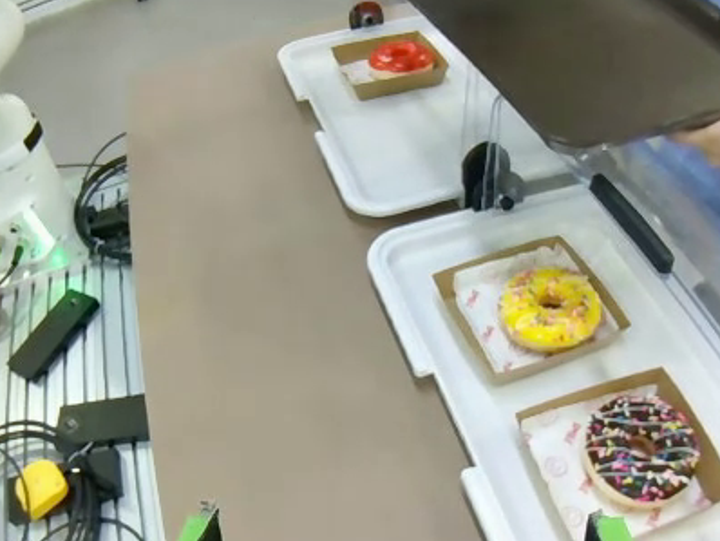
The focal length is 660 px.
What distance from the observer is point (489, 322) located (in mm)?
604

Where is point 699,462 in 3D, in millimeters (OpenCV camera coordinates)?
(269, 146, 455)

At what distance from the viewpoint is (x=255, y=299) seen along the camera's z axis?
66.1 centimetres

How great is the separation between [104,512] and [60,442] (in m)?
0.107

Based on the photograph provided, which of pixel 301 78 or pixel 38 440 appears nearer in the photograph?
pixel 38 440

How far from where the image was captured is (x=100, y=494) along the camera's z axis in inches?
26.51

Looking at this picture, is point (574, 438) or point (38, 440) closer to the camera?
point (574, 438)

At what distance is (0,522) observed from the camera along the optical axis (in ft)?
2.152

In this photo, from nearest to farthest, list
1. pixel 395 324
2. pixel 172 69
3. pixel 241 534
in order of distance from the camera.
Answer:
pixel 241 534
pixel 395 324
pixel 172 69

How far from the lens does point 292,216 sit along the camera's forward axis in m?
0.743

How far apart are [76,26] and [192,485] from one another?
3878 mm

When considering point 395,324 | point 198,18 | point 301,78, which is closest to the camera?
point 395,324

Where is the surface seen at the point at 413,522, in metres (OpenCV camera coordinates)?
(0.041, 0.194, 0.481)

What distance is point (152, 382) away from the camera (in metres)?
0.599

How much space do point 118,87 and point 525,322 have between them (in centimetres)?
280.5

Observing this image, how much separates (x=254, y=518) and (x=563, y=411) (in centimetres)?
27.2

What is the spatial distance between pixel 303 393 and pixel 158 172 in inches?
16.37

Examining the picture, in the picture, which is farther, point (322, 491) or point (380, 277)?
point (380, 277)

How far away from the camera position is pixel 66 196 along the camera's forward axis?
0.967 metres

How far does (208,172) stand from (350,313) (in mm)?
312

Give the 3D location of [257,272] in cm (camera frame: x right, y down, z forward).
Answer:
(-10.7, 0.1, 68.5)

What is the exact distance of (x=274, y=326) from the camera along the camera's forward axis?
24.95 inches

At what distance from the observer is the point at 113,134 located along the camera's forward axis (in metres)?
2.593
